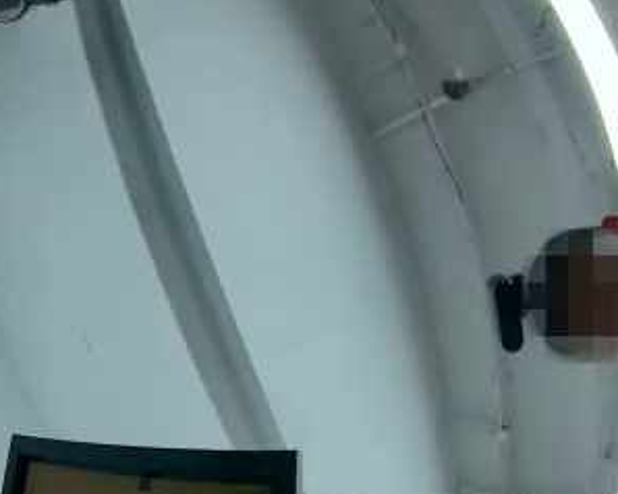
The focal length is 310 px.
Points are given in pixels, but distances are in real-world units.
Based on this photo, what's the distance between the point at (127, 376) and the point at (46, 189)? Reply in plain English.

roughly 71 centimeters

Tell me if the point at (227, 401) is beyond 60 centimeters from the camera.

yes

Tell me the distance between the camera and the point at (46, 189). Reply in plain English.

Approximately 91 centimeters.

